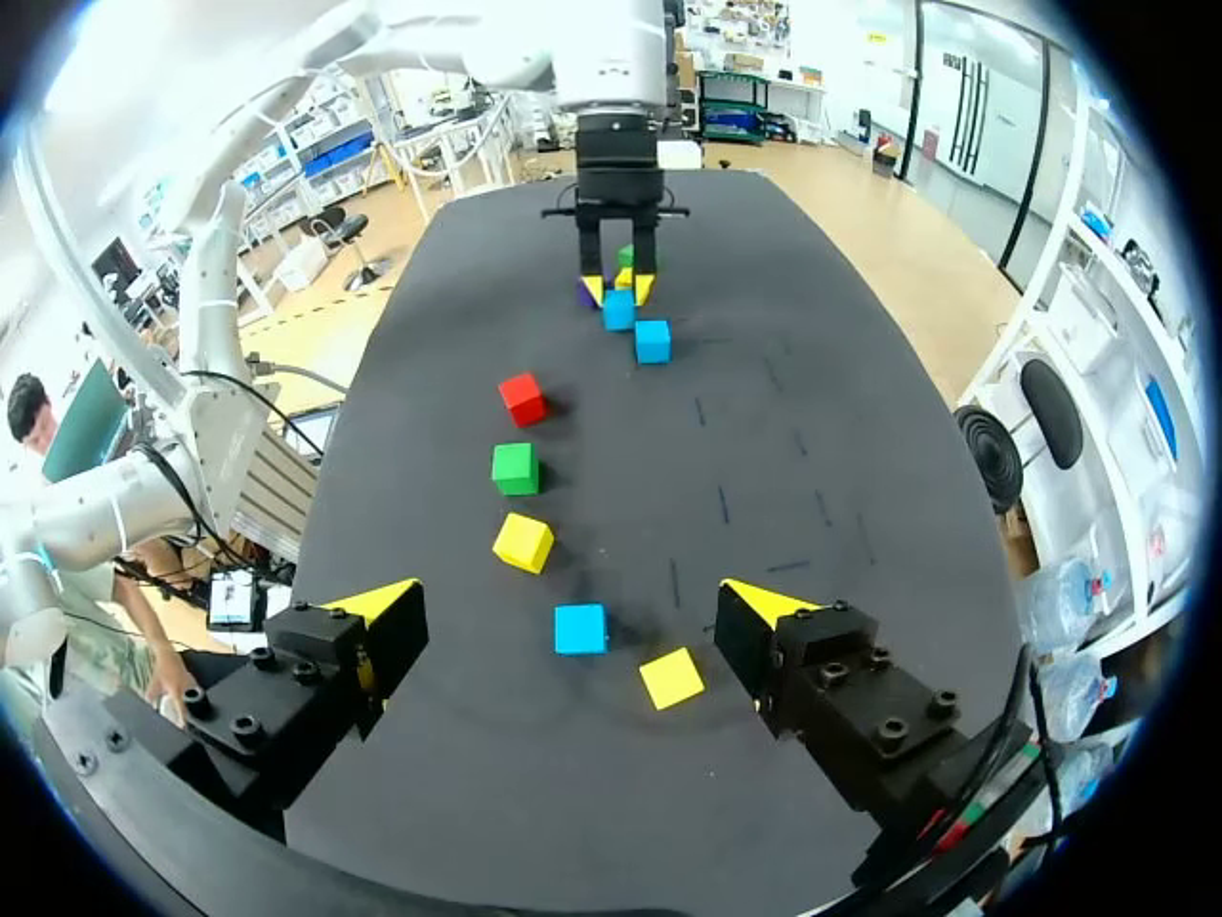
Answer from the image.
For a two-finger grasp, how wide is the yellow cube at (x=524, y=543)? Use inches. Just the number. 1.3
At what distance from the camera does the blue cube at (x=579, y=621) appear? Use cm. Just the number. 23.2
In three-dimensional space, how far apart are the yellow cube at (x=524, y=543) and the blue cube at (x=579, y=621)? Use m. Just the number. 0.066
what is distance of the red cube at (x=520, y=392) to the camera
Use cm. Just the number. 34.0
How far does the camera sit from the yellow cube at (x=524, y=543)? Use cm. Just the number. 26.5
